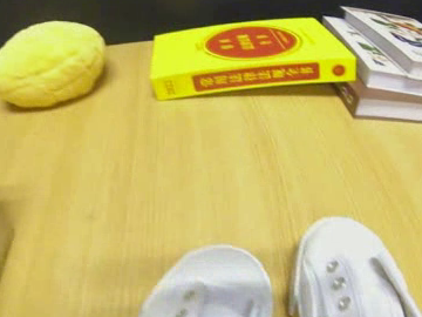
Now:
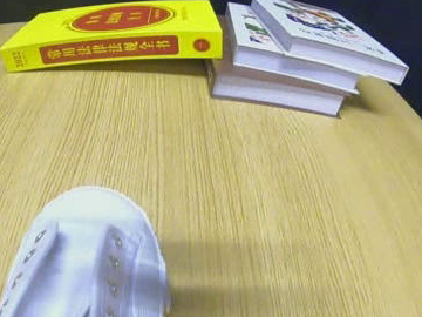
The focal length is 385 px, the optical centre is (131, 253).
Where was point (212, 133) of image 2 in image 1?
[371, 152]
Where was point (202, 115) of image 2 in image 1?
[356, 136]
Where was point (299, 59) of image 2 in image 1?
[419, 80]
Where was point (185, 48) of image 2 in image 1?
[325, 73]
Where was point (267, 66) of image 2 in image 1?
[394, 86]
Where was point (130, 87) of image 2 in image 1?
[287, 112]
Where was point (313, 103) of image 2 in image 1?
out of view
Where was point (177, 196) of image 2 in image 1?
[374, 216]
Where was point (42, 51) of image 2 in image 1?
[195, 79]
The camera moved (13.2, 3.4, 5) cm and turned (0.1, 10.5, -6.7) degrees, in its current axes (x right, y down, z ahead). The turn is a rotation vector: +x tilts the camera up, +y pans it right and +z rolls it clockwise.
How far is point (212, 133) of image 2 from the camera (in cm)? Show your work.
Match in image 1: (371, 152)
Lens distortion: too large to triangulate
Estimated depth ≈ 34.1 cm
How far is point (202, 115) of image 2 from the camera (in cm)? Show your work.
Match in image 1: (356, 136)
Lens distortion: too large to triangulate
Estimated depth ≈ 35.9 cm
